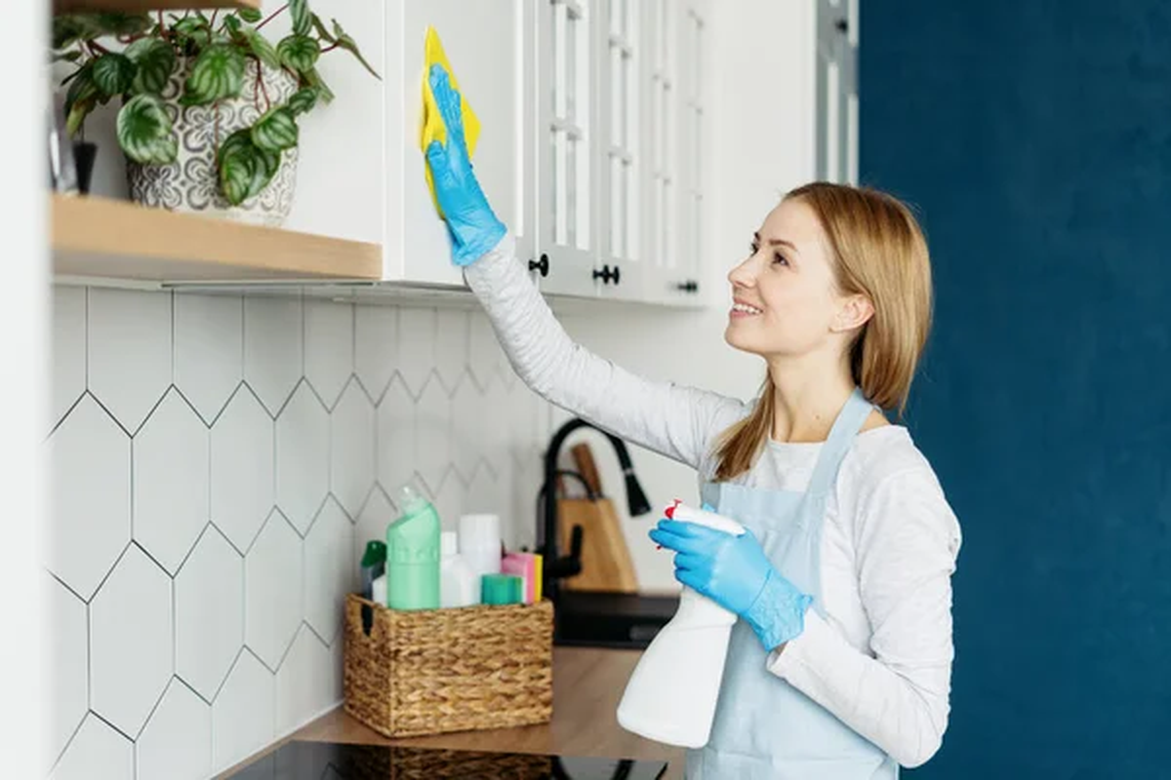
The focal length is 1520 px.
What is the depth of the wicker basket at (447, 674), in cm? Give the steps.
Opposite edges: (342, 668), (553, 668)
Physical size: about 30.0 cm
Size in the image = 553 - 342 = 211 px
Distance from the camera = focal length * physical size / size in the image = 1520 * 30.0 / 211 = 216.1 cm
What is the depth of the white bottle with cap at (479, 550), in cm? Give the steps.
Opposite edges: (473, 514), (478, 579)
Physical size: about 10.2 cm
Size in the image = sqrt((478 - 473)^2 + (579 - 514)^2) = 65 px
Distance from the camera = focal length * physical size / size in the image = 1520 * 10.2 / 65 = 238.5 cm
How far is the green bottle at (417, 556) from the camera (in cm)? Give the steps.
Opposite edges: (413, 489), (413, 610)
Physical size: about 17.1 cm
Size in the image = 610 - 489 = 121 px
Distance from the camera = focal length * physical size / size in the image = 1520 * 17.1 / 121 = 214.8 cm
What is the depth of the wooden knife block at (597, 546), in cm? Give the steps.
Opposite edges: (600, 497), (600, 592)
Physical size: about 20.1 cm
Size in the image = 592 - 497 = 95 px
Distance from the camera = focal length * physical size / size in the image = 1520 * 20.1 / 95 = 321.6 cm
